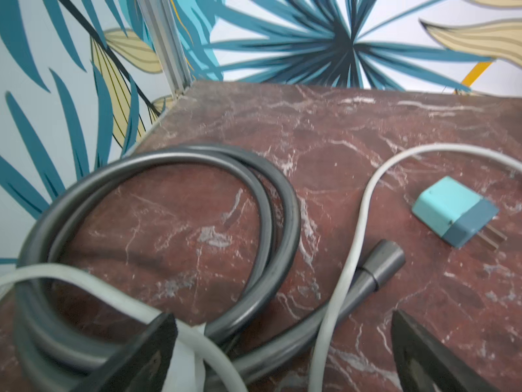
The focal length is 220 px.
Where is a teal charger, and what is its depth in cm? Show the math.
Position in the image: (454, 211)
Opposite edges: (434, 232), (471, 189)
Size in the image = sqrt((471 - 434)^2 + (232 - 189)^2) = 57 px
Real size: about 4.6 cm
Depth = focal length * real size / size in the image = 220 * 4.6 / 57 = 17.8 cm
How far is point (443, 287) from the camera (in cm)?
16.4
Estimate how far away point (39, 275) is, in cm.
13.3
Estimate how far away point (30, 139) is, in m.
0.23
